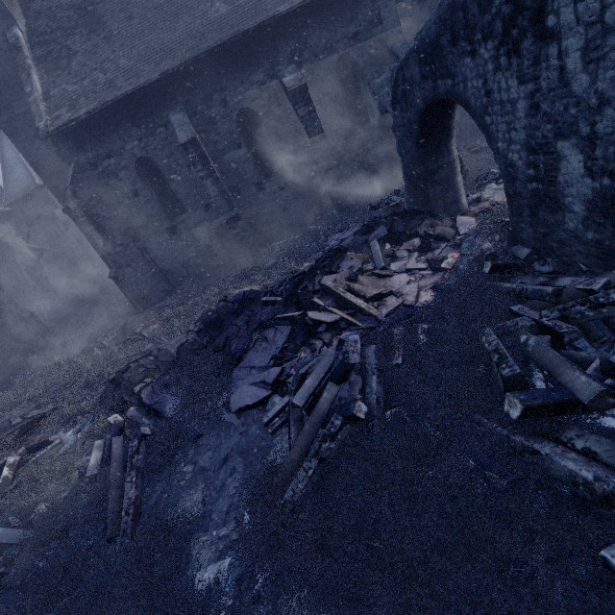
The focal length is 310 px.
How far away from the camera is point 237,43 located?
1094cm

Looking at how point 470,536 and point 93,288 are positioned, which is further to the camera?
point 93,288

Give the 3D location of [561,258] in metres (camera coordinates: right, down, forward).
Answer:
(3.68, -0.70, 4.45)

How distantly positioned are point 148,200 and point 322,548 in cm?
1328

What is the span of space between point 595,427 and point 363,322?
11.6ft

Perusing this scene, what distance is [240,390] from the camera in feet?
17.8

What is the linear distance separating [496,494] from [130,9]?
17.4m

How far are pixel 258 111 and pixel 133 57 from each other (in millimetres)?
4660

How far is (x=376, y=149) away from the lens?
13.1 meters

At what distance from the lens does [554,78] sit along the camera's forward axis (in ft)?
11.3

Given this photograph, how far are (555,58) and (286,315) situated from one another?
5336 mm

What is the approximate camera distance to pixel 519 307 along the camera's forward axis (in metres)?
4.19

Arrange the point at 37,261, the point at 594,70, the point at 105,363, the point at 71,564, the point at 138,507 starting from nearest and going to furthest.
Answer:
the point at 594,70 → the point at 71,564 → the point at 138,507 → the point at 105,363 → the point at 37,261

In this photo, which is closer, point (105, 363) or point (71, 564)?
point (71, 564)

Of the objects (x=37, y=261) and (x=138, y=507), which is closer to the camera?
(x=138, y=507)

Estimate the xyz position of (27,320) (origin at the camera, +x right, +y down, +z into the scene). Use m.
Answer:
(-13.37, 0.62, 14.67)

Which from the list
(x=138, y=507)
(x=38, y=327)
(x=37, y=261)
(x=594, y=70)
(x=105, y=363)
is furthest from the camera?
(x=37, y=261)

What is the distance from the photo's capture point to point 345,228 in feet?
36.4

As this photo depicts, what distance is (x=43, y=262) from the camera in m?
19.5

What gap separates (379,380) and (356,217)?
856 centimetres

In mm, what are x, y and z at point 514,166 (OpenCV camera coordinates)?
(3041, -2067, 4516)

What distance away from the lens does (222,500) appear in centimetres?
405

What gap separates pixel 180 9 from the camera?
36.4 ft
